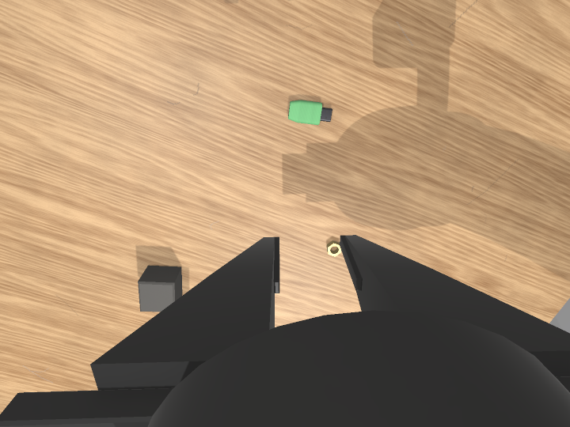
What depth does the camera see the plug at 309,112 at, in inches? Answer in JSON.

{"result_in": 8.4}

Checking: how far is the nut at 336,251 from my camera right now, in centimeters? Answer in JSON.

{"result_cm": 25.3}

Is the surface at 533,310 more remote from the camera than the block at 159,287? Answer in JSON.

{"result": true}

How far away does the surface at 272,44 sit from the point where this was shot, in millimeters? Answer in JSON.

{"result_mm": 204}

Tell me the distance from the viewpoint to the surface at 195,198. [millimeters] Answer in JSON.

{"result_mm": 235}

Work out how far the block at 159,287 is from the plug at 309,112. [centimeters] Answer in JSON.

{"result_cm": 15.1}

